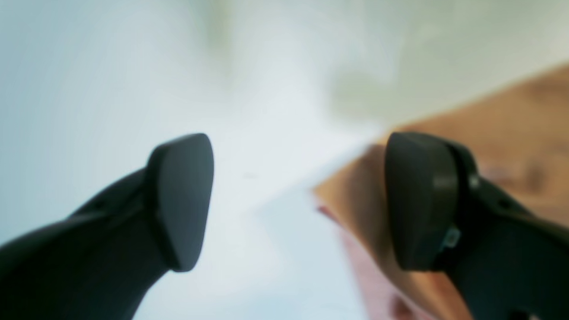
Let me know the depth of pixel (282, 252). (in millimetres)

about 146 mm

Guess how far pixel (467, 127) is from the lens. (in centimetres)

about 12.2 cm

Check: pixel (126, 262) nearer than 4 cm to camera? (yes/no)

no

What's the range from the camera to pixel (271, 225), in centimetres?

about 14.7 cm

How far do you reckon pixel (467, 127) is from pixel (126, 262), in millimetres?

about 123 mm

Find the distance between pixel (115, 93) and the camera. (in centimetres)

about 16.8 cm

